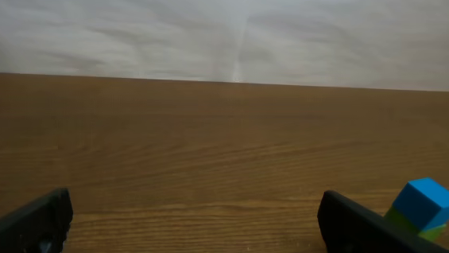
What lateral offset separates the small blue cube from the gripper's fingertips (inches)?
9.2 to the right
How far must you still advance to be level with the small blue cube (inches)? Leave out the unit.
5.5
